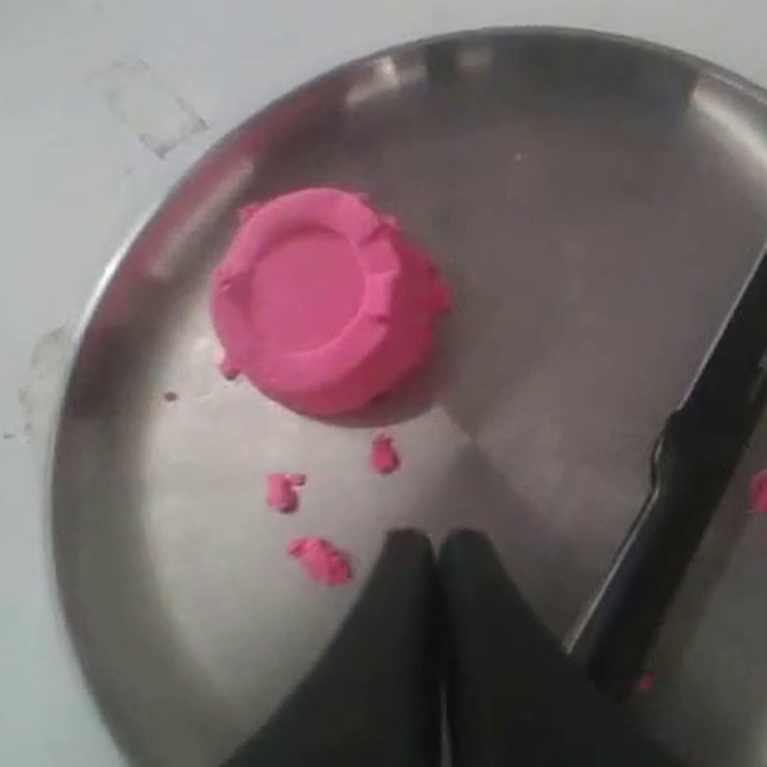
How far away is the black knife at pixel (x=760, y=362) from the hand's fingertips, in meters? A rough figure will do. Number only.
0.17
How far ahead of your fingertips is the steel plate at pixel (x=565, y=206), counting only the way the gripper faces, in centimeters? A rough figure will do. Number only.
19
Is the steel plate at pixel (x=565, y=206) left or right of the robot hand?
right
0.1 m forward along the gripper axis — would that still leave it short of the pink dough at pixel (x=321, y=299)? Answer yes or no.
Yes.
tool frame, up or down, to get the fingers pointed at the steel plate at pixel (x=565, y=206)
up
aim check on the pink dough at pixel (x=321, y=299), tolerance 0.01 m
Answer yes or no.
No.
